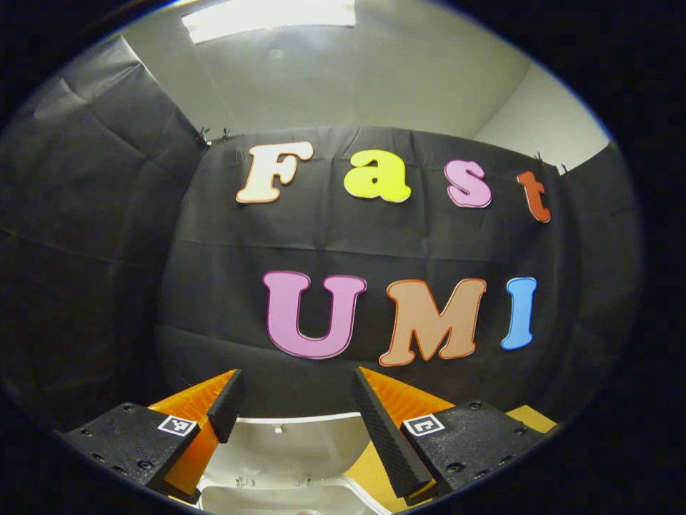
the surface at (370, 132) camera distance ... 78 centimetres.
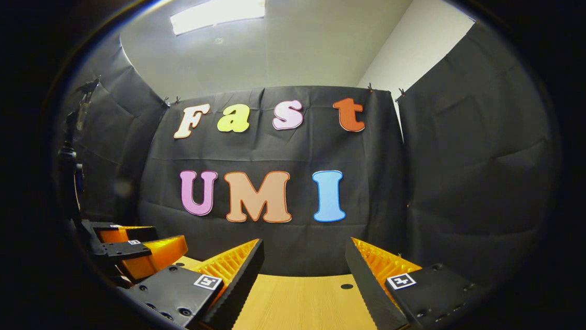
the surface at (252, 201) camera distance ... 82 centimetres.
